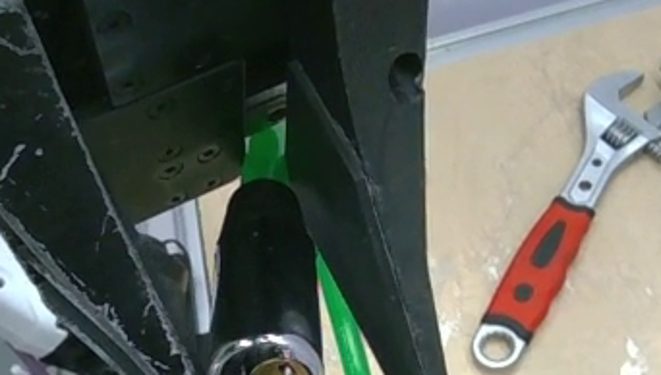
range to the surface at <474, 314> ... 56.6 cm
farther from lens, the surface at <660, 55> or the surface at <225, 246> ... the surface at <660, 55>
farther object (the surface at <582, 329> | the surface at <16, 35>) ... the surface at <582, 329>
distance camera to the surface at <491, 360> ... 54.1 cm
